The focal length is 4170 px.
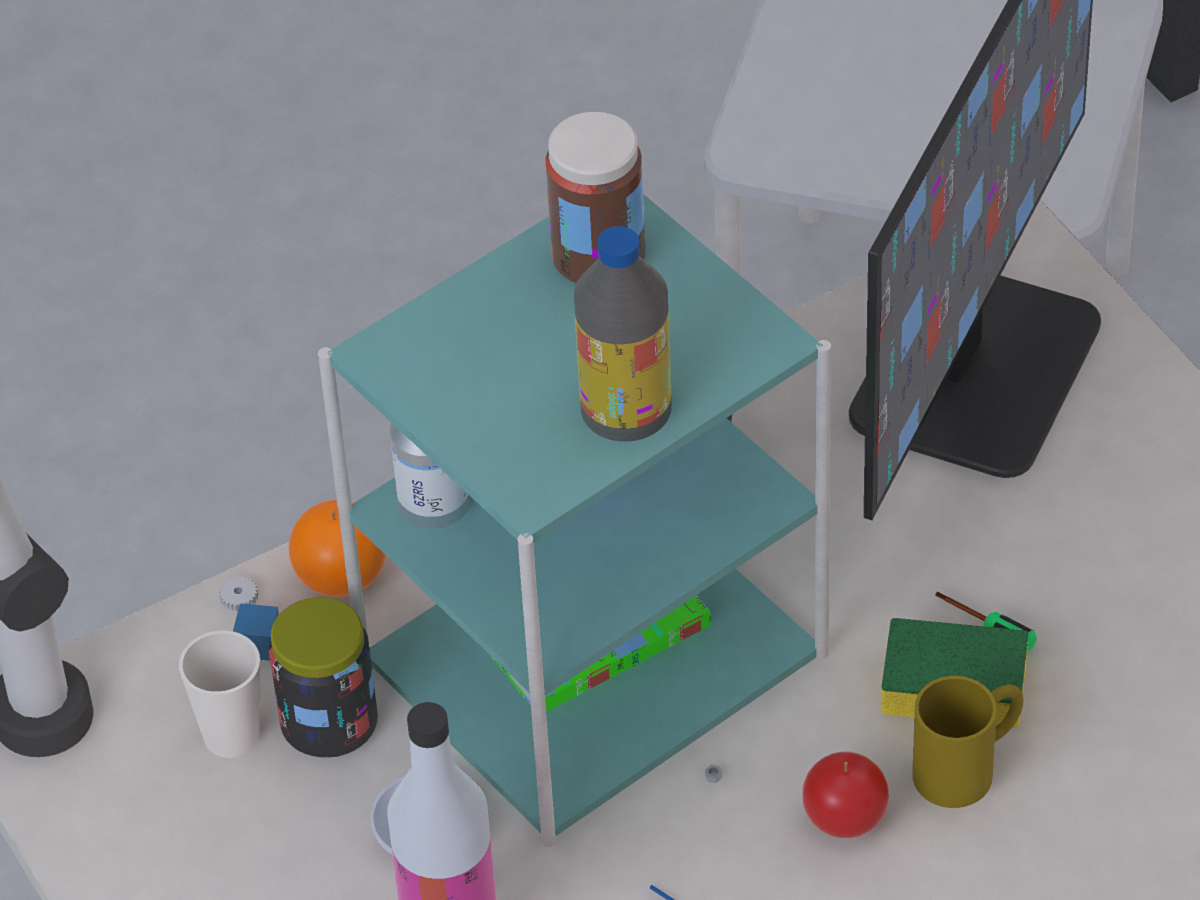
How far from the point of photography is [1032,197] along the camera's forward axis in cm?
367.7

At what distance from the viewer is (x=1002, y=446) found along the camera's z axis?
3.618m

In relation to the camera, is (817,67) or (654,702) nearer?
(654,702)

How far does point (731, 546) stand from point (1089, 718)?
353 millimetres

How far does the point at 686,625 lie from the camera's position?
347.8 centimetres

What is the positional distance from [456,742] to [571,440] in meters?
0.388

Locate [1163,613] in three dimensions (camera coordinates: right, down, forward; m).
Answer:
(0.473, 0.137, 3.503)

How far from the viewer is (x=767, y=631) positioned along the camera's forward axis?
3.493 meters

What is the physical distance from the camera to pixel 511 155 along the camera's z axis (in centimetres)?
519.2

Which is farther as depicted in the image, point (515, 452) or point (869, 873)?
point (869, 873)

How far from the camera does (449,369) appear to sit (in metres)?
3.198

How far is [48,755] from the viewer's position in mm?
3442

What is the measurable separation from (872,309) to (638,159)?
23.7 cm

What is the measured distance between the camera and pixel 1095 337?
3.706 meters

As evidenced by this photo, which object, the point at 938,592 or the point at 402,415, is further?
the point at 938,592

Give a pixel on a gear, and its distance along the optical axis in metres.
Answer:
(235, 588), 3.548 metres

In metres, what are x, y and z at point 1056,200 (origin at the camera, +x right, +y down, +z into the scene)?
(0.489, -0.267, 4.468)

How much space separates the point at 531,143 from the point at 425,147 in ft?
0.434

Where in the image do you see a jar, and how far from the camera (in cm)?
(592, 187), 316.3 cm
